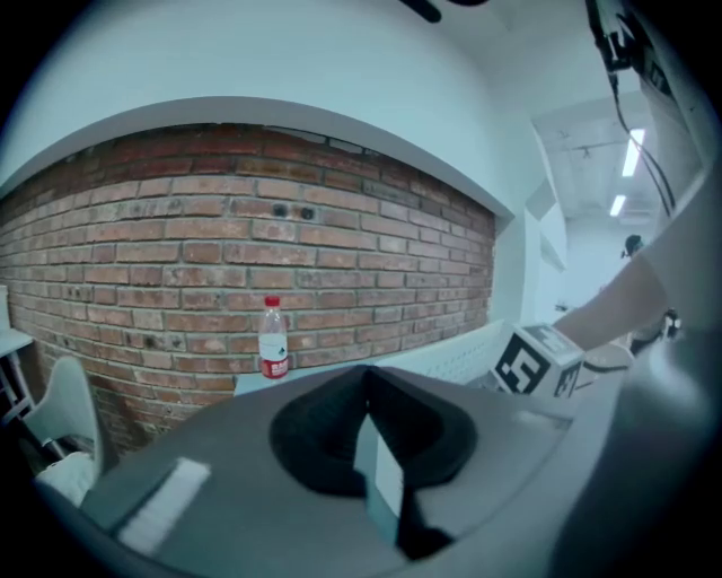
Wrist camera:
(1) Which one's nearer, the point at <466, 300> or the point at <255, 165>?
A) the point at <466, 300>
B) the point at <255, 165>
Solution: B
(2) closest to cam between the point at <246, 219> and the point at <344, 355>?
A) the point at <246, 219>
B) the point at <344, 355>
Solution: A
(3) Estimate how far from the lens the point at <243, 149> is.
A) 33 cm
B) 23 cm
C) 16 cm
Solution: A
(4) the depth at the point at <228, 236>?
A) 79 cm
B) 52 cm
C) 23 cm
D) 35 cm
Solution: D
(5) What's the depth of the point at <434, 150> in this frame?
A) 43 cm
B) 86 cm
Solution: A
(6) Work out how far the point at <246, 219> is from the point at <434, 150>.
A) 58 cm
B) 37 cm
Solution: A
